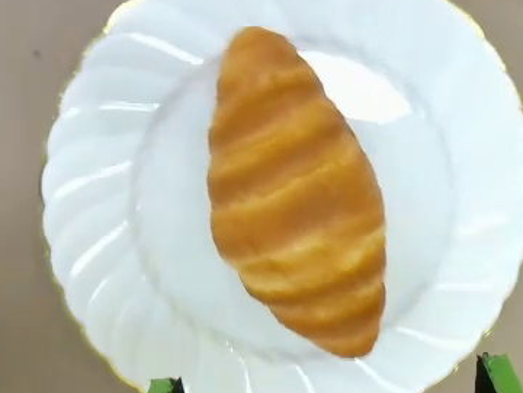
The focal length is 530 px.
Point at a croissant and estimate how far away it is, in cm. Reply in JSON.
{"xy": [292, 187], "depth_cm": 19.1}
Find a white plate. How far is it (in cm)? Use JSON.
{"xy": [408, 67], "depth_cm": 21.7}
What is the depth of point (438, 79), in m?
0.219
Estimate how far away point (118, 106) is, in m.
0.206
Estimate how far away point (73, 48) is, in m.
0.207
